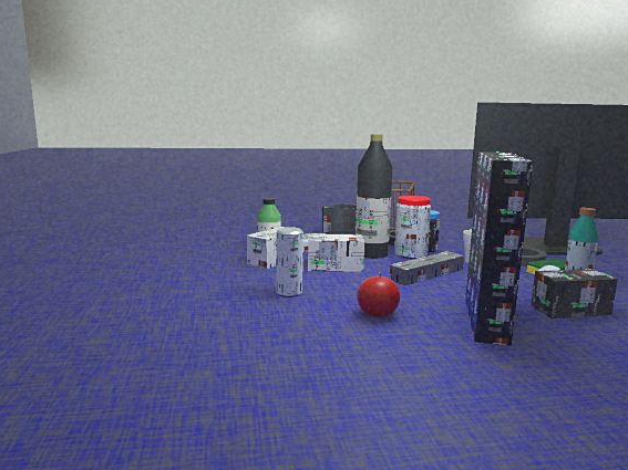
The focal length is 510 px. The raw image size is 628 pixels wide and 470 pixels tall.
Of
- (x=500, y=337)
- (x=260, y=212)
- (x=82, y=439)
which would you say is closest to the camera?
(x=82, y=439)

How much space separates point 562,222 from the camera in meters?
1.392

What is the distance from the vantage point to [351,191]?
244.6 cm

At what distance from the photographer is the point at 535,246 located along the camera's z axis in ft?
4.620

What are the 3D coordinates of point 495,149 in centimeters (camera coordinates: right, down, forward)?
(48.9, -22.9, 136.1)

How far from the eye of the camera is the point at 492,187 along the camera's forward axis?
0.759 metres

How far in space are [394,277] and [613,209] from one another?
2.465ft

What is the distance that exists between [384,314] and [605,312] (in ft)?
1.369

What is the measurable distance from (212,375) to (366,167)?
0.712 metres

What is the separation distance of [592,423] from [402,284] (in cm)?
52.5

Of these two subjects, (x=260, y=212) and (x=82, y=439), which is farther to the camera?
(x=260, y=212)

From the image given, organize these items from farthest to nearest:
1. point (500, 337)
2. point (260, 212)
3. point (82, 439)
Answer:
point (260, 212)
point (500, 337)
point (82, 439)

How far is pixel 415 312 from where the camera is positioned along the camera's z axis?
3.085 feet

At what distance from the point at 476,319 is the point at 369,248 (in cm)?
50.7

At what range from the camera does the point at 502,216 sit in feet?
2.509

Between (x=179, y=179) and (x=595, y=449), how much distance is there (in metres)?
2.542

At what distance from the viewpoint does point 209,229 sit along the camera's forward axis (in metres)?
1.598

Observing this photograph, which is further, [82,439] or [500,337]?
[500,337]

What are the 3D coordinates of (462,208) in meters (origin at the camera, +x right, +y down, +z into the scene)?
(0.599, -0.107, 2.040)

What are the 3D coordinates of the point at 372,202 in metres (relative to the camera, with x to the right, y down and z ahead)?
(0.147, -0.080, 1.263)

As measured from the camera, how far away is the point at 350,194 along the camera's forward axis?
7.794ft

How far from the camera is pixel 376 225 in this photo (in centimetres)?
127.5
